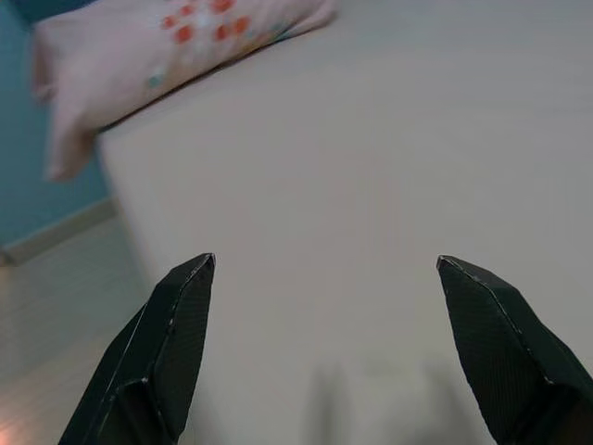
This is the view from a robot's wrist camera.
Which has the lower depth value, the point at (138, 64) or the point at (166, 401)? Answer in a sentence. The point at (166, 401) is closer to the camera.
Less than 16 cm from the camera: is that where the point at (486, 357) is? Yes
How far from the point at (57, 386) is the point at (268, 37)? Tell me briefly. Just about 87.7 cm.
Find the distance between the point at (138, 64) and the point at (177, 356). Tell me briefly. Close to 68.4 cm.
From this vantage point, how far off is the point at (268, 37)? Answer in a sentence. The point at (268, 37) sits about 72.9 cm away.
